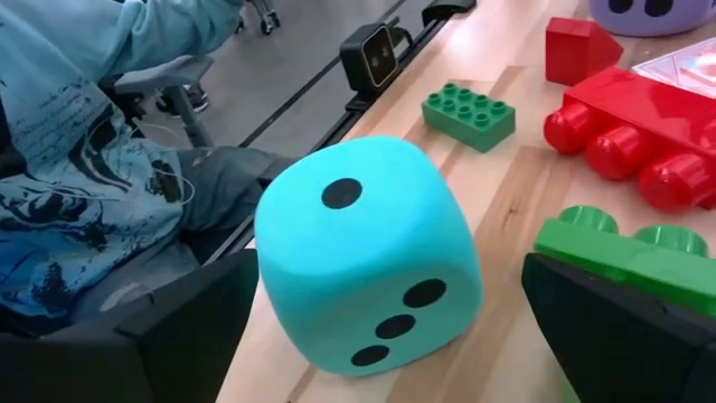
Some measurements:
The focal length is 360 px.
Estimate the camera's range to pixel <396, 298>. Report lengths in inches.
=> about 5.2 in
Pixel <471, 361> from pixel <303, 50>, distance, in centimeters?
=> about 304.4 cm
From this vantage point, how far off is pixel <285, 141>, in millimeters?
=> about 2054 mm
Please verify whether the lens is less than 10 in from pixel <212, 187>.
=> nope
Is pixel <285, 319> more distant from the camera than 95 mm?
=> yep
